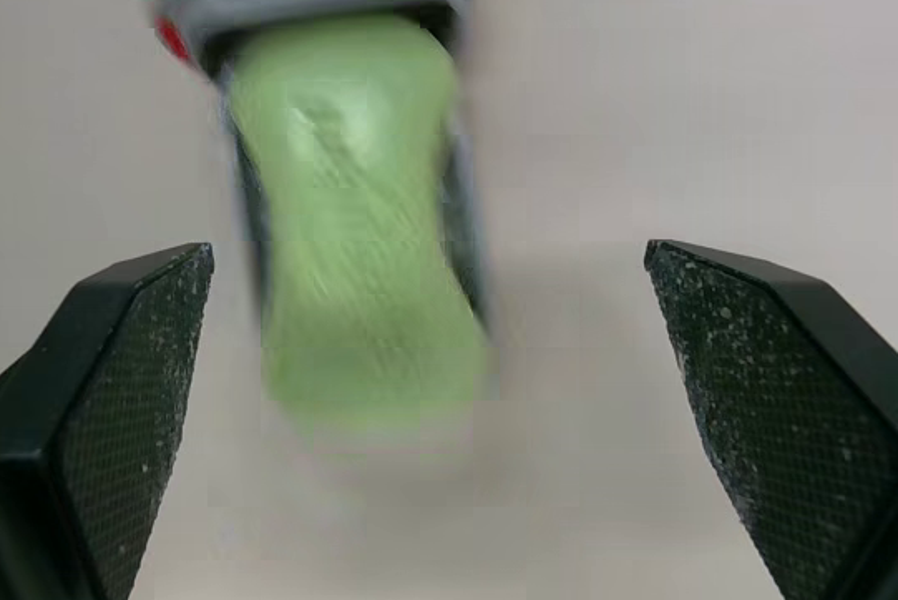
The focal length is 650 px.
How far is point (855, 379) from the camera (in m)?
0.06
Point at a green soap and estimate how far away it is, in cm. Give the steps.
Location: (342, 102)
Opposite edges: (334, 18), (384, 426)
Size in pixels = √((384 - 334)² + (426 - 18)²) = 411 px
Real size ≈ 7.7 cm
Distance from the camera = focal length · real size / size in pixels = 650 · 7.7 / 411 = 12.2 cm
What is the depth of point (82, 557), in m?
0.06
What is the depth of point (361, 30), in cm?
12.6
